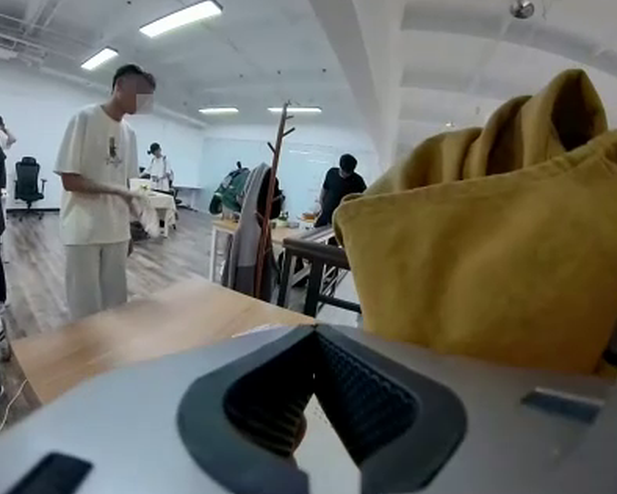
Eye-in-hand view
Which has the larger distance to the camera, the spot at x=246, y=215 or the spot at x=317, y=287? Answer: the spot at x=246, y=215
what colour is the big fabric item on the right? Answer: It's a mustard yellow.
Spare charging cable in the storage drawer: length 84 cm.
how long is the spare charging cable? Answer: 84 cm
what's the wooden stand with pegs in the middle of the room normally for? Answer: It's for hanging up coats and other clothes.
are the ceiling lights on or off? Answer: on
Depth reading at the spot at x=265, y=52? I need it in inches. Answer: approximately 123.6 inches
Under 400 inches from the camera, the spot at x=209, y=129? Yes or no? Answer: yes
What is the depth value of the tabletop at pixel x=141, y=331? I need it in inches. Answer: approximately 24.7 inches
